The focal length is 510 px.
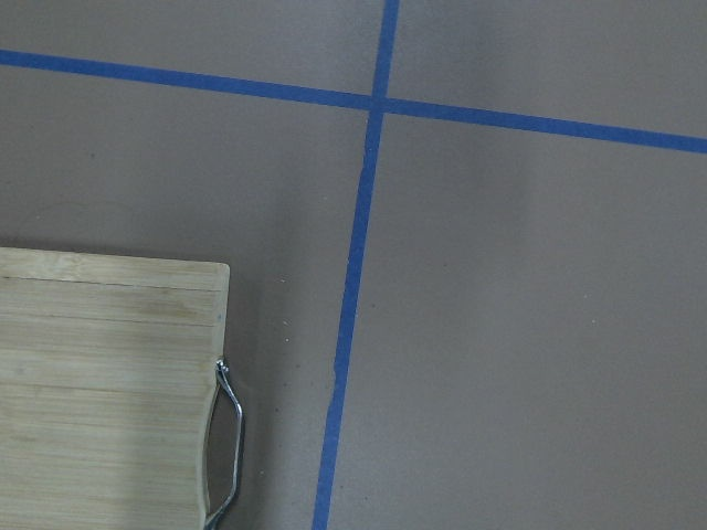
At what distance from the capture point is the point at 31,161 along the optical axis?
0.349 metres

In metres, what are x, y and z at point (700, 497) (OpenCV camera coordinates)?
(0.243, 0.164, 0.354)

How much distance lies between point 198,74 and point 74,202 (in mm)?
122

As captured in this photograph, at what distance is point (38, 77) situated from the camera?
350mm

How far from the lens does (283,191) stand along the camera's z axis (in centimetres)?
35.3

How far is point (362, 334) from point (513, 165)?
15.8cm

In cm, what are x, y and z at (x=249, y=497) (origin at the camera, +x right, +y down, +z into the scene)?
(-7.1, 16.0, 34.7)

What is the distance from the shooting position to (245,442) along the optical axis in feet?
1.141

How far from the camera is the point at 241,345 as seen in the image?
0.349m

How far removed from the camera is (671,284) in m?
0.357

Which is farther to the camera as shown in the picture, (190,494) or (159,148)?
(159,148)

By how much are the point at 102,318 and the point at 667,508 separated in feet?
1.331

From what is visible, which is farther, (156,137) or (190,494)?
(156,137)

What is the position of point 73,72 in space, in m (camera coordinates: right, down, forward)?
(-0.193, -0.132, 0.351)

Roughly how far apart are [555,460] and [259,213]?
267 mm

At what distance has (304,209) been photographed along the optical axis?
35.3 cm

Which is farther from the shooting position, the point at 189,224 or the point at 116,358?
the point at 189,224

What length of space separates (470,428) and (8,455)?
0.995 feet

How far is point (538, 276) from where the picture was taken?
35.5cm

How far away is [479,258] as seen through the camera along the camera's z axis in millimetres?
355

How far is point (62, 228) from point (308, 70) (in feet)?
0.660
